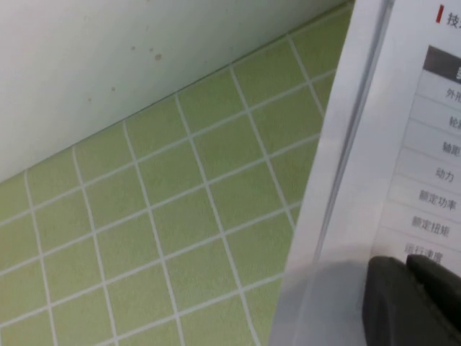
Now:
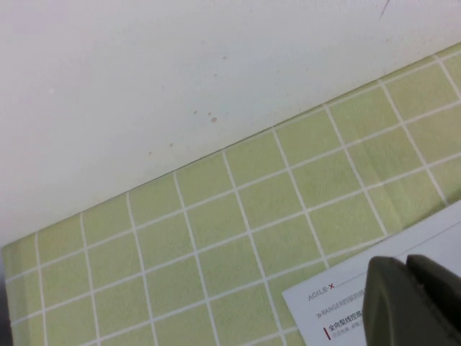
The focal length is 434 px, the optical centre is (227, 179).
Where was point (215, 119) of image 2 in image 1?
[160, 56]
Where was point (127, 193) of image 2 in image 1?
[72, 146]
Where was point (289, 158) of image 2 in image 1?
[248, 99]
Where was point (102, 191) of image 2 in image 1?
[43, 145]
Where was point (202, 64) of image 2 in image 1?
out of view
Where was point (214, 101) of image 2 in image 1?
[152, 33]
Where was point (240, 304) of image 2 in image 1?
[197, 260]
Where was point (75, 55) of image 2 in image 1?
out of view
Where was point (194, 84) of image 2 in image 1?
[121, 12]
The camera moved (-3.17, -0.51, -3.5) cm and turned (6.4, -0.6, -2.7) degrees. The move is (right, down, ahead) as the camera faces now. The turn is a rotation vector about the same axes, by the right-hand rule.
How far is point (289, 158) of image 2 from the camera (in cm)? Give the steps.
Same point in image 1: (248, 99)
Lens distortion: small
Without the rotation = (248, 99) rotated by (-6.4, 0.6, 2.7) degrees = (255, 149)
Disparity in x = 255 - 289 = -34 px
Pixels from centre = 255 - 227 = 28 px
Depth = (focal length * move right - pixels from centre * move ahead) / disparity = (434 * (-3.17) - 28 * (-3.5)) / (-34) = (-1375.78 - (-98)) / (-34) = -1277.78 / (-34) = 37.6 cm
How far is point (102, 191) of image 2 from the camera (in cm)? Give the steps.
Same point in image 1: (43, 145)
Lens distortion: small
Without the rotation = (43, 145) rotated by (-6.4, 0.6, 2.7) degrees = (50, 185)
Disparity in x = 50 - 102 = -52 px
Pixels from centre = 50 - 227 = -177 px
Depth = (focal length * move right - pixels from centre * move ahead) / disparity = (434 * (-3.17) - (-177) * (-3.5)) / (-52) = (-1375.78 - 619.5) / (-52) = -1995.28 / (-52) = 38.4 cm
